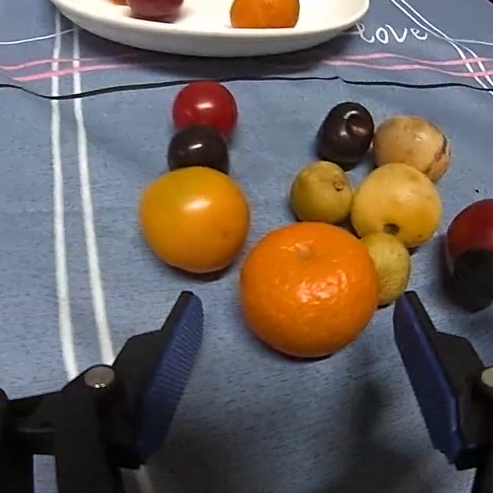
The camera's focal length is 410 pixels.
Query: If the dark fruit seen at x=347, y=130 and the mandarin seen at x=262, y=4 were packed into a tray keeping their left-to-right order from the photo, which end would the dark fruit seen at x=347, y=130 go in, left or right? Answer in JSON.
Result: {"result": "right"}
Query: Scanning the photo from the right edge inward, does the dark fruit seen at x=347, y=130 show up earlier than the mandarin seen at x=262, y=4? Answer in JSON.
Result: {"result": "yes"}
